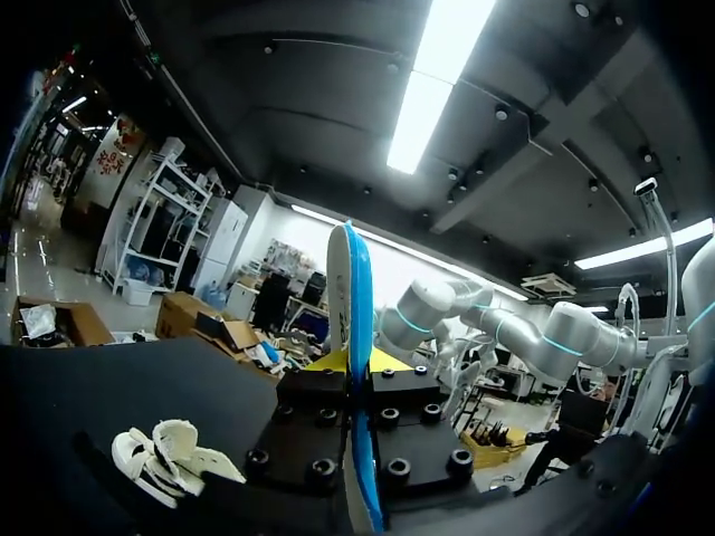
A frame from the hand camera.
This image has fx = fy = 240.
If I'm looking through this camera, how far away is the point at column 305, row 151? Use metres.
4.04

If I'm looking through this camera, how far away is the point at column 516, row 127? Use metres.
1.83

If I'm looking through this camera, how far away is the point at column 359, row 381? Use metres.
0.09

If I'm looking through this camera, how far away is the point at column 236, row 182? Use metres.
4.58

If I'm looking through this camera, how far away is the point at column 384, row 256? Use metres.
5.04

If I'm looking through this camera, how far away is the point at column 560, row 223? Use metres.
2.82

Tell me how far it is between the point at column 318, row 201 and the point at column 384, row 256. Use metres.
1.81

How far off is the point at column 318, row 201 from whoever took this picture? Use metres.
4.76

